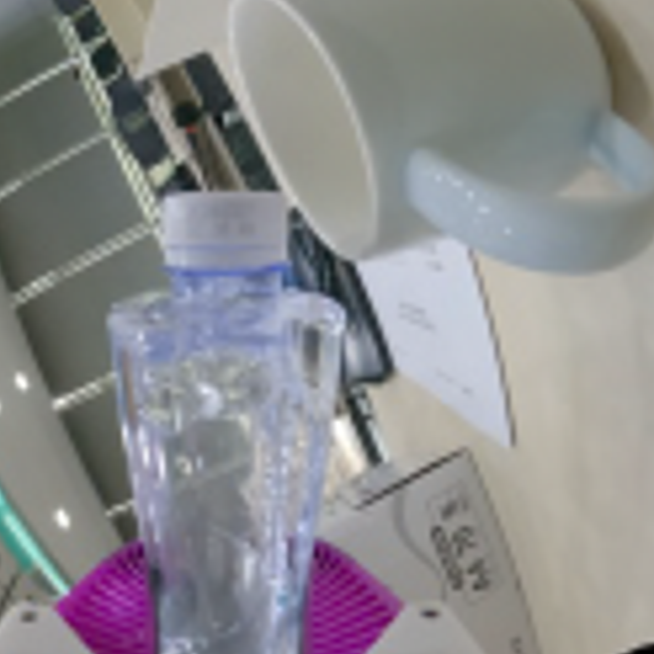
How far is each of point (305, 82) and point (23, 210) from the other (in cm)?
574.9

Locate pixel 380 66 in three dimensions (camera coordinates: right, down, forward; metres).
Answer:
(0.013, -0.052, 0.082)

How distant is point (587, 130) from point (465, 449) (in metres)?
0.322

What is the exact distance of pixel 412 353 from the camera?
418 millimetres

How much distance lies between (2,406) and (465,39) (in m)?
4.420

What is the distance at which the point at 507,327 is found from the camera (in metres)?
0.251

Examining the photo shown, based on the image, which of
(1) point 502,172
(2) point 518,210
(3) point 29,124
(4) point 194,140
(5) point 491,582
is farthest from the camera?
(3) point 29,124

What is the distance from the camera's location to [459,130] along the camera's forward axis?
90 millimetres

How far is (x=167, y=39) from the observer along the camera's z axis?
287 millimetres

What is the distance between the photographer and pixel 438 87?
0.280 ft

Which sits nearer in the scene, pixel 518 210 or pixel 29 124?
pixel 518 210

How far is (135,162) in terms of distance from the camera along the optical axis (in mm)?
4848

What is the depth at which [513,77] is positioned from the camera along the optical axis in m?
0.088

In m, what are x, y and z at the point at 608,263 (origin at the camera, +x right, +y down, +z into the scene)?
(0.057, -0.013, 0.079)

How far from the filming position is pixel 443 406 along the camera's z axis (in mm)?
397

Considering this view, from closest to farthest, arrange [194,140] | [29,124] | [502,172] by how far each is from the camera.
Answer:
[502,172] → [194,140] → [29,124]

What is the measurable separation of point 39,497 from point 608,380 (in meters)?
4.288

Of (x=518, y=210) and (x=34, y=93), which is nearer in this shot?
(x=518, y=210)

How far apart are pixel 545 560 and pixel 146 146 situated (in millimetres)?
5219

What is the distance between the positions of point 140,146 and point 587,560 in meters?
5.275

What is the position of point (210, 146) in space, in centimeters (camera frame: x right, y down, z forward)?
(-37.9, -63.3, 149.0)

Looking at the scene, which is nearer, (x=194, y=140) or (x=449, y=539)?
(x=449, y=539)

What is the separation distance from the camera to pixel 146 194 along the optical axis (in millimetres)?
4866
